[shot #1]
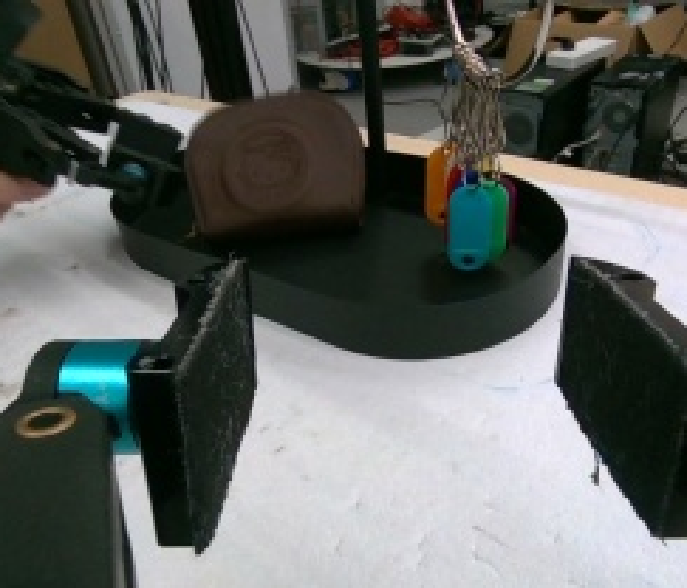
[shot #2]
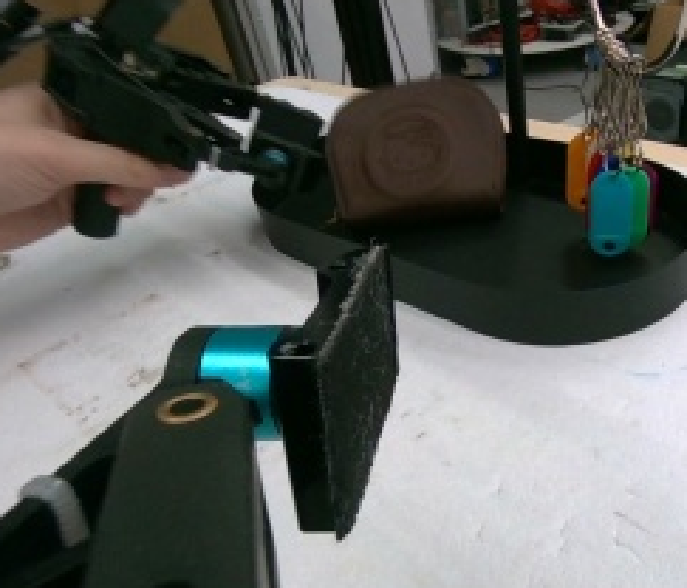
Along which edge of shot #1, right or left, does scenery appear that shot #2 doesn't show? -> Right
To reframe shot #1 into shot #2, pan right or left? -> Left
